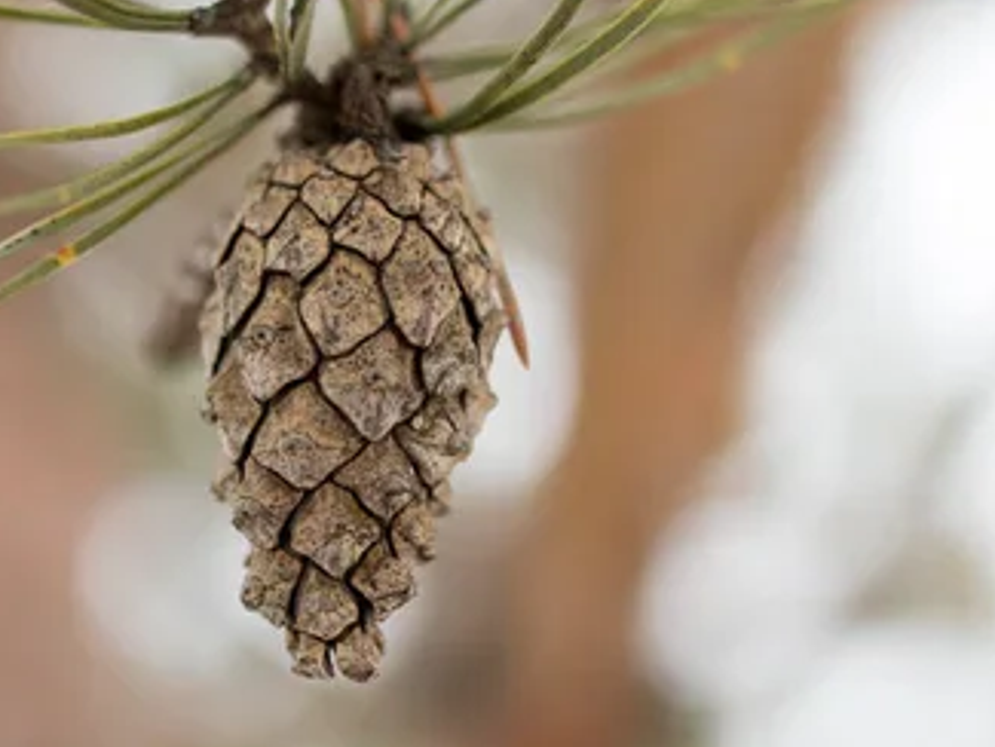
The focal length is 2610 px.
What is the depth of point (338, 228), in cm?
21.7
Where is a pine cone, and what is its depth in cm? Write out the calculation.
Location: (347, 387)
Edges: (322, 675), (365, 142)
Size in the image = sqrt((365 - 322)^2 + (675 - 142)^2) = 535 px
Real size: about 4.4 cm
Distance from the camera = focal length * real size / size in the image = 2610 * 4.4 / 535 = 21.5 cm
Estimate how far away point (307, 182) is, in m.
0.220
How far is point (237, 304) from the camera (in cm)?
21.8
